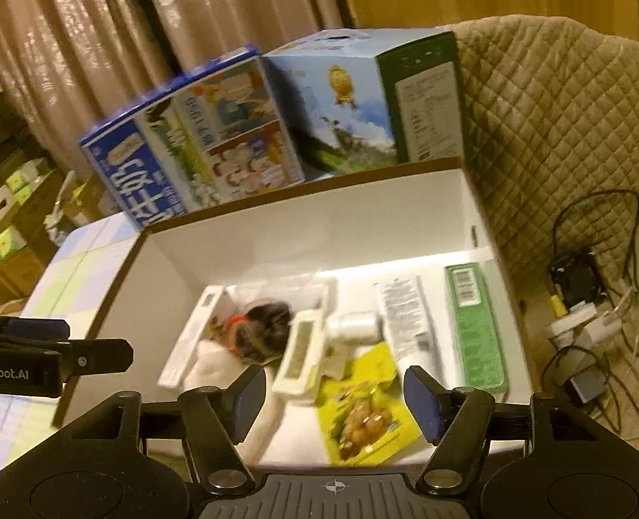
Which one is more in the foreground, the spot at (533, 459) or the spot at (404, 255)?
spot at (533, 459)

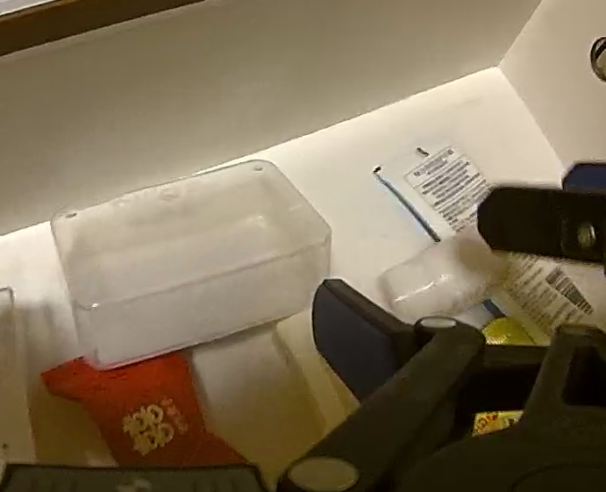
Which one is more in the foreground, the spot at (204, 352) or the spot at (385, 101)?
spot at (204, 352)

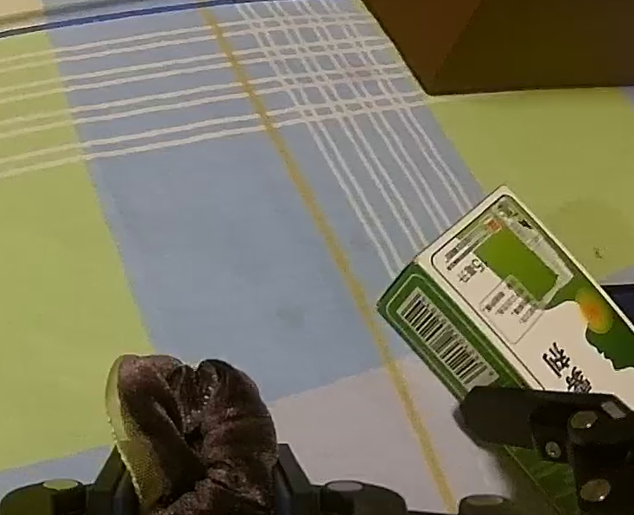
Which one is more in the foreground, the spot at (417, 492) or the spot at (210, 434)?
spot at (210, 434)

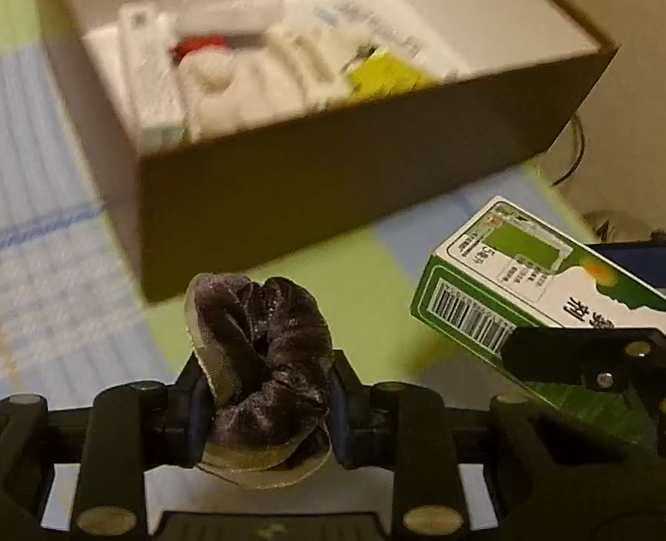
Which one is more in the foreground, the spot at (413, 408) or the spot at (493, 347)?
spot at (413, 408)

